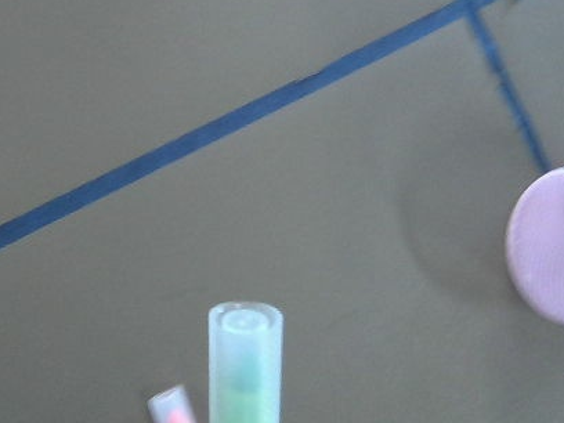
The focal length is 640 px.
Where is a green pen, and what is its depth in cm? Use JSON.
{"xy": [245, 329], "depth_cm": 13.9}
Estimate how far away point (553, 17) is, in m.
0.368
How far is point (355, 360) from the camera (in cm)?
32.6
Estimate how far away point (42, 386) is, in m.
0.302
